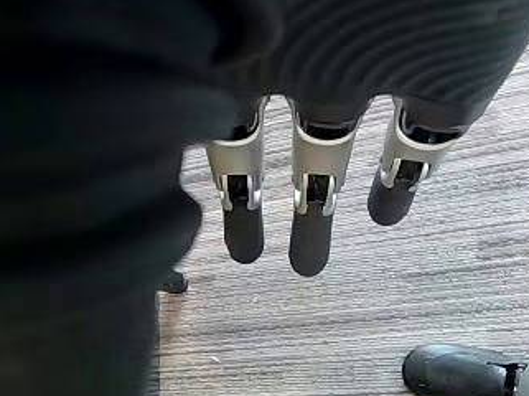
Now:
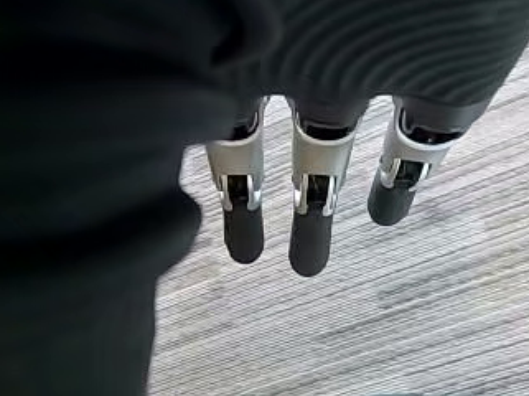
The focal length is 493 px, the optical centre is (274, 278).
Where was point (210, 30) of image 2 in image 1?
on the gripper
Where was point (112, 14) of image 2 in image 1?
on the gripper
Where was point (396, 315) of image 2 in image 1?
[493, 269]
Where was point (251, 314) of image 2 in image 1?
[340, 239]
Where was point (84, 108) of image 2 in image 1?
on the gripper
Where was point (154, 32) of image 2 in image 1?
on the gripper
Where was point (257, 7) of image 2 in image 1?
on the gripper
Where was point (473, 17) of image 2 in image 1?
on the gripper
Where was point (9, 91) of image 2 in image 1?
on the gripper
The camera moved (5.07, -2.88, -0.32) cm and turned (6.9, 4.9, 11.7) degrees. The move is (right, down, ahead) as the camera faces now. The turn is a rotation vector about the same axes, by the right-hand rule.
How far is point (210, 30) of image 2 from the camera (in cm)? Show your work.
Match in image 1: it moves with the camera, so can't triangulate
Estimated depth ≈ 4.9 cm
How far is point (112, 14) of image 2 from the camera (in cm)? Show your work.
Match in image 1: it moves with the camera, so can't triangulate
Estimated depth ≈ 4.1 cm
